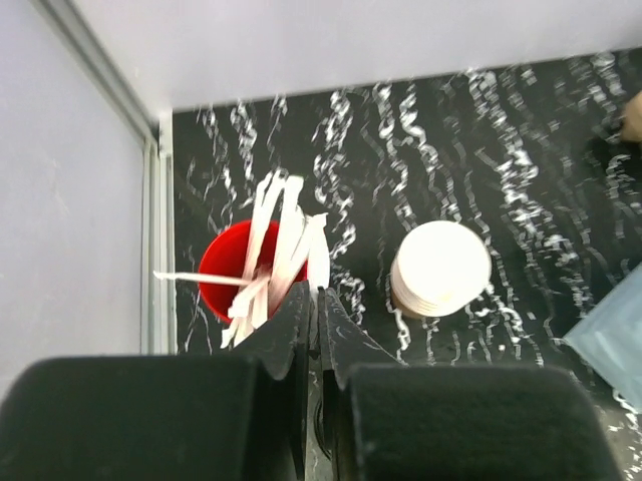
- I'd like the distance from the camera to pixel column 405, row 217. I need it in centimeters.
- about 55.6 centimeters
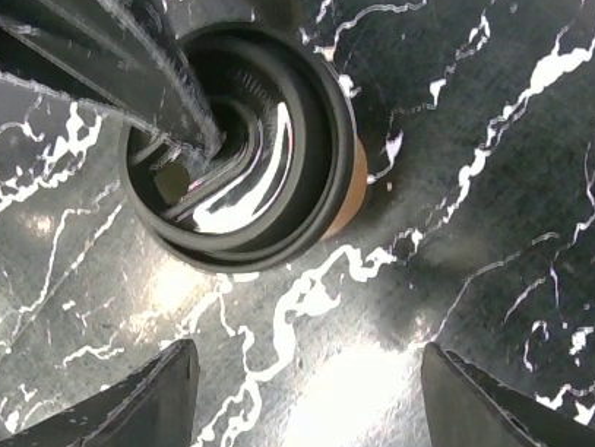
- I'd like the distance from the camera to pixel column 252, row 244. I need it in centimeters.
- about 19.4 centimeters
